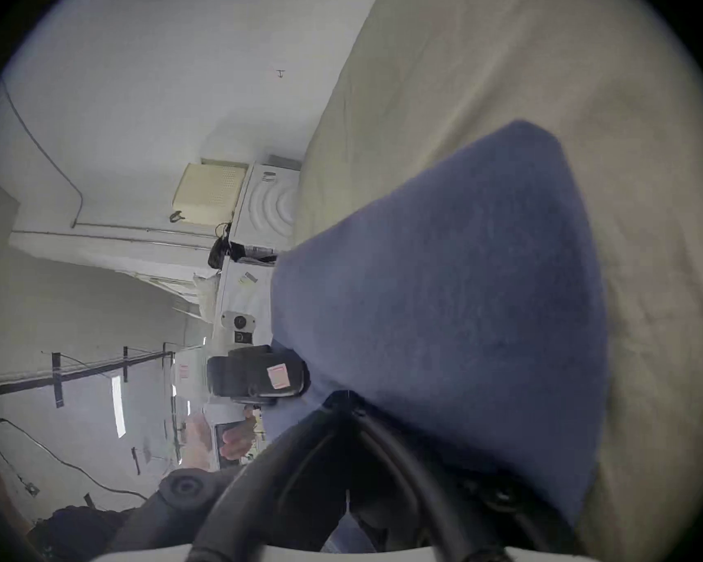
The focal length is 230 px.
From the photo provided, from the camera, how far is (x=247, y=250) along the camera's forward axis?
1189mm

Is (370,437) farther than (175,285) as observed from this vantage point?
No

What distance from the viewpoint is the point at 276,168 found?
1.30 meters

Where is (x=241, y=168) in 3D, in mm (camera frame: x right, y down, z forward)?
(-751, -779, 1373)

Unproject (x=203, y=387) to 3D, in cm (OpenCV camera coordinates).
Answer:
(-14.9, 10.5, 18.6)

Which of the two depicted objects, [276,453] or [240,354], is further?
[240,354]

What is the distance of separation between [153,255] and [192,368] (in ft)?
7.40

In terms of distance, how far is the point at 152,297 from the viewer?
11.285ft

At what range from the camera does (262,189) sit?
48.54 inches

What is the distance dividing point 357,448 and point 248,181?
1.45 metres

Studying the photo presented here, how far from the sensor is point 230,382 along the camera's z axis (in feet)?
0.55

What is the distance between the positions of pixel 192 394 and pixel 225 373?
0.07m

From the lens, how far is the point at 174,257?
1736mm

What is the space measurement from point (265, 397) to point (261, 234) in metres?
1.15

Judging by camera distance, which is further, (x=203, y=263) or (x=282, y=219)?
(x=203, y=263)

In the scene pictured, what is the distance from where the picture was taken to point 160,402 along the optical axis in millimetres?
2820

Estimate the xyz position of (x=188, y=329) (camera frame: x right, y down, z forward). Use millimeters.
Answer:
(-3180, 912, 3734)

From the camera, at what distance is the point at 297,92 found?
88.3 centimetres

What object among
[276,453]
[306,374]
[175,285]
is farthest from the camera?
[175,285]

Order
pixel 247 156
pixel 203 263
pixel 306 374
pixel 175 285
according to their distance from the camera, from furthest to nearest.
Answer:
pixel 175 285, pixel 203 263, pixel 247 156, pixel 306 374

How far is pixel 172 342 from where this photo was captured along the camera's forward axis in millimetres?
3564

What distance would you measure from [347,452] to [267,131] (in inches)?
59.76

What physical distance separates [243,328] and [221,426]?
121 millimetres
